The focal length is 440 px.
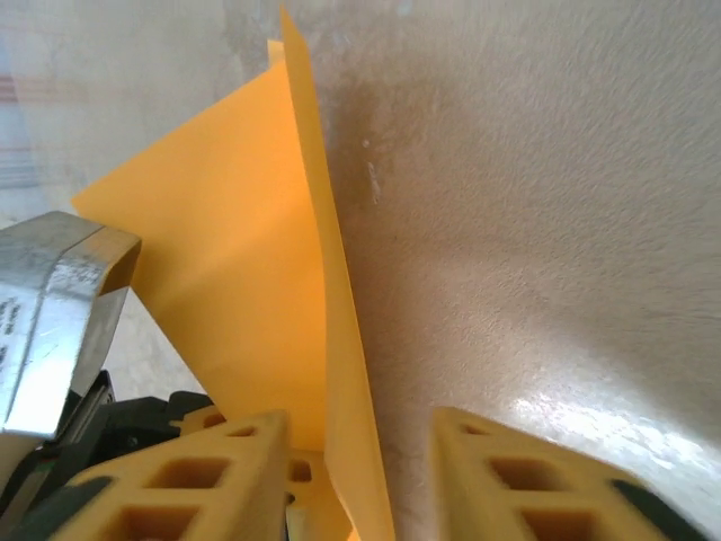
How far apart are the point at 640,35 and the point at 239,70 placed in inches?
5.57

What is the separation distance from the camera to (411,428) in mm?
149

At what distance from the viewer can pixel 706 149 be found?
7.7cm

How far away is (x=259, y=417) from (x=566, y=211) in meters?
0.078

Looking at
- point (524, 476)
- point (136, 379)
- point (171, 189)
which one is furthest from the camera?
point (136, 379)

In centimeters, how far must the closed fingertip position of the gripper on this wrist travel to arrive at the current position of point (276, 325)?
4.9

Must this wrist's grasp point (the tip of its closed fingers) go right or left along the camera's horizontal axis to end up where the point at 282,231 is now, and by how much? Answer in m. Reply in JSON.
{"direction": "left", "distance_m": 0.022}

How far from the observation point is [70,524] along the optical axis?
54mm

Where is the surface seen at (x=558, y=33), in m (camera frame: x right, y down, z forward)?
(0.041, -0.048, 0.090)

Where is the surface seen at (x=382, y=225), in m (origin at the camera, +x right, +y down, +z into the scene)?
(0.008, -0.013, 0.138)

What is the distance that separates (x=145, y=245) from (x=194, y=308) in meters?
0.022

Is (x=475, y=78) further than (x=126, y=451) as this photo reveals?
No

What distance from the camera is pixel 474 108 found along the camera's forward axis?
4.22 inches

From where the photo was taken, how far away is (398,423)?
15.4 centimetres

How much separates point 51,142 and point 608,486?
53.3cm

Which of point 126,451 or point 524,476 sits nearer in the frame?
point 524,476

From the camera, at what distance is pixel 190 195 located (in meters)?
0.122

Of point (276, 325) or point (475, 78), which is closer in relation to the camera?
point (475, 78)

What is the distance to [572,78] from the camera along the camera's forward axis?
3.55 inches

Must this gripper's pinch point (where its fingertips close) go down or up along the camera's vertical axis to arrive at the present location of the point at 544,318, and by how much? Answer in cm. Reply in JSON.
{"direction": "up", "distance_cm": 2.2}

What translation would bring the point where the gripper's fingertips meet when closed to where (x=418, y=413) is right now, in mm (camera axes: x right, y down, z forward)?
(19, 14, 51)

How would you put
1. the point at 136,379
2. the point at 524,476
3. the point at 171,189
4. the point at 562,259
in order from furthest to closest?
the point at 136,379 > the point at 171,189 > the point at 562,259 > the point at 524,476

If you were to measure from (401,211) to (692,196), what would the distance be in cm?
7.0

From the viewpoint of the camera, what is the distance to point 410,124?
12.2 cm

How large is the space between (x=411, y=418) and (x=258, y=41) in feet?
0.475

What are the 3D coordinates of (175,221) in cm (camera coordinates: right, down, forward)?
(-5.1, -1.3, 12.3)

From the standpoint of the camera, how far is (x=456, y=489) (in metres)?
0.074
